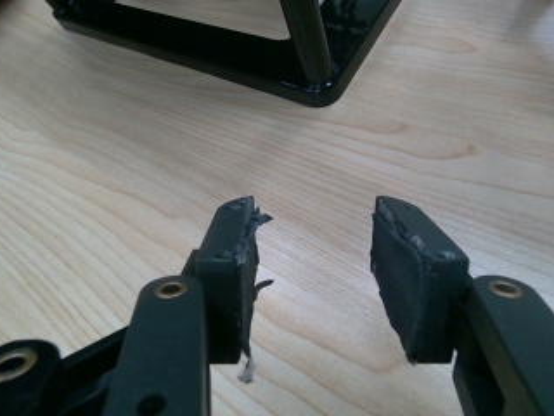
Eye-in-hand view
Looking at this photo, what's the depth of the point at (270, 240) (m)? ~0.182 metres
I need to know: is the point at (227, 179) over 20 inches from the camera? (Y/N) N
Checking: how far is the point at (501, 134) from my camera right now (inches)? ~6.7 inches
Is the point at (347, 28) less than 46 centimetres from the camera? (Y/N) Y
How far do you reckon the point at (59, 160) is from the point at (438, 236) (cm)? ~25.3 centimetres
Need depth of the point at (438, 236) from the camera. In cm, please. ~7.9 centimetres
